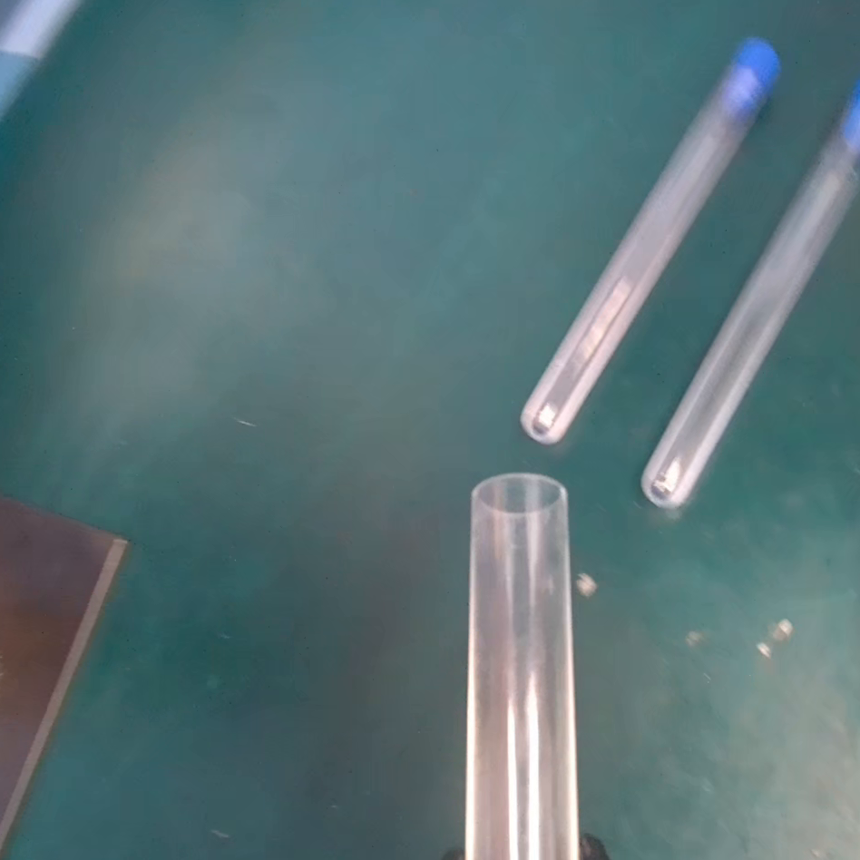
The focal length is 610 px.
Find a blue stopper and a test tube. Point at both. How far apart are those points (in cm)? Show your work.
Blue stopper: pixel (753, 73), depth ≈ 22.3 cm
Test tube: pixel (704, 152), depth ≈ 22.9 cm
Offset across the image ≈ 2.9 cm
Depth offset = 22.9 − 22.3 = 0.6 cm
Total distance = √(offset across the image² + depth offset²) = √(2.9² + 0.6²) = 3.0 cm
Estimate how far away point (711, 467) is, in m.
0.203
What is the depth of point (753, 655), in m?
0.186
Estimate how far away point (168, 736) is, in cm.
23.0
